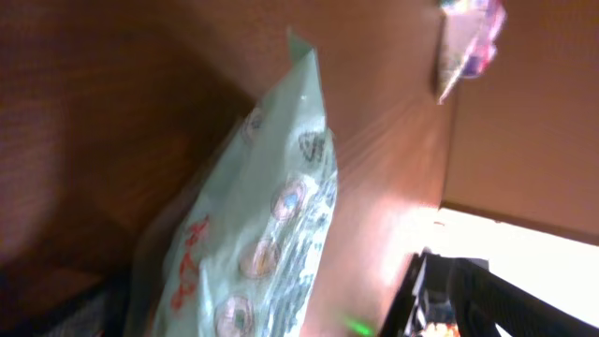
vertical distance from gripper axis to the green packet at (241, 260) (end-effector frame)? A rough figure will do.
1 cm up in the tool frame.

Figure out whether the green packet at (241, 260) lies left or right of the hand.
Pretty sure it's left.

